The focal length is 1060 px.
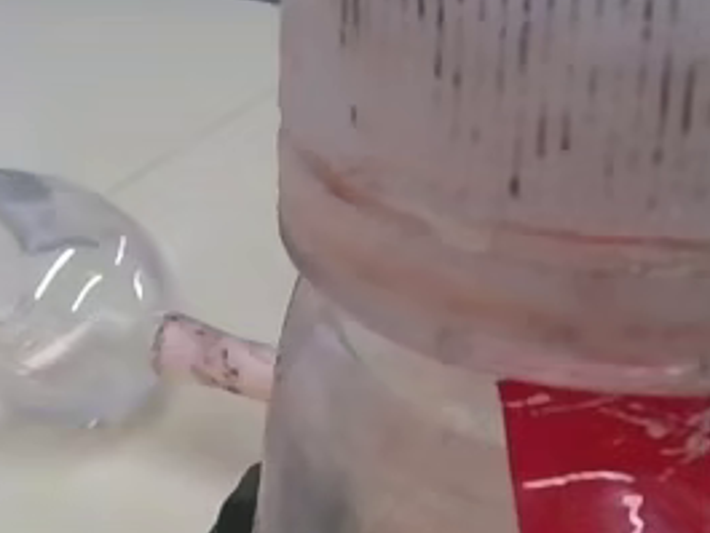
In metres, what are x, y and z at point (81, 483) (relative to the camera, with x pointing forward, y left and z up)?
(0.282, 0.072, -0.058)

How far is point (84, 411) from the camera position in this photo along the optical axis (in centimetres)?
29.5

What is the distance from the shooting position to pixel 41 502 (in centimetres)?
27.6

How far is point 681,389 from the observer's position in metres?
0.058

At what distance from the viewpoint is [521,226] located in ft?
0.186

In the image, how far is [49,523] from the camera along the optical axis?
269mm

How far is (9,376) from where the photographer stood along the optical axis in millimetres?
286

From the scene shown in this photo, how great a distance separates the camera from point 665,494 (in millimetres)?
56

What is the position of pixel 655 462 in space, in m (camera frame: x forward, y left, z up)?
(0.057, -0.017, -0.011)

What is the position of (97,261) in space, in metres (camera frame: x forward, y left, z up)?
(0.289, 0.068, 0.001)

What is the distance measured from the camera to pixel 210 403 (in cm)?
31.4

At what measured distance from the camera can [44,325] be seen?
0.280 meters
